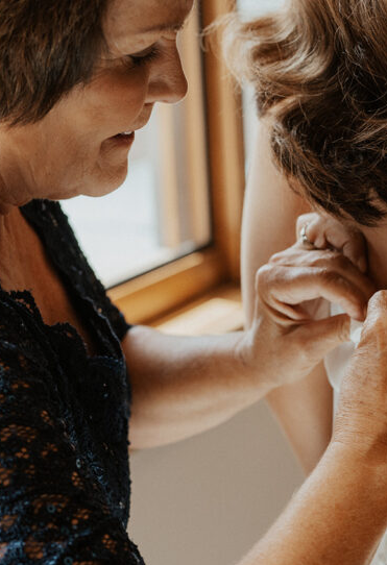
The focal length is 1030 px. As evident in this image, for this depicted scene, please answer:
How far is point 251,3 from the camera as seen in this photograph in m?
2.20

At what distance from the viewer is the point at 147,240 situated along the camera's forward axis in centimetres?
220

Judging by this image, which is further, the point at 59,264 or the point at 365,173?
the point at 59,264

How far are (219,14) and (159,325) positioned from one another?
0.68 meters

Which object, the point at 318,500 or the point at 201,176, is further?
the point at 201,176

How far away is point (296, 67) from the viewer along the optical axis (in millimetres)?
1126

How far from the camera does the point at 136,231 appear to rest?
2.15m

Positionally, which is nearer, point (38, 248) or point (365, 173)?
point (365, 173)

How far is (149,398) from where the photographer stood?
141 centimetres

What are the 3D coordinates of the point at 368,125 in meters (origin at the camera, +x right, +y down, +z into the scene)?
(0.18, -0.16, 1.06)

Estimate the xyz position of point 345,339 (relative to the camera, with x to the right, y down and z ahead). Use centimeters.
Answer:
(18, 7, 124)

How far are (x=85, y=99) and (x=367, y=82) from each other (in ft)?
1.06

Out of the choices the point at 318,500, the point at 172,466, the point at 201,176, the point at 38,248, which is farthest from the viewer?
the point at 201,176

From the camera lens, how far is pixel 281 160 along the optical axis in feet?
3.86

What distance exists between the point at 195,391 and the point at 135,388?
0.29 ft

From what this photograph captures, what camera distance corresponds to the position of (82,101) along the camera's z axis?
92cm

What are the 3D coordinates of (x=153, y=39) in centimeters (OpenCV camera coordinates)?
(-4, -22, 90)

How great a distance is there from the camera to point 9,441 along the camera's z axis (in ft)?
2.53

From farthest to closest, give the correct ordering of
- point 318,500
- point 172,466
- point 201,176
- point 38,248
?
point 201,176
point 172,466
point 38,248
point 318,500

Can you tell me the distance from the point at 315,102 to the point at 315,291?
213 mm

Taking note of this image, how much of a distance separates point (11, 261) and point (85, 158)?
20 centimetres

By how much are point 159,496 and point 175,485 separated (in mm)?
42

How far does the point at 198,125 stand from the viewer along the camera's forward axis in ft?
7.37
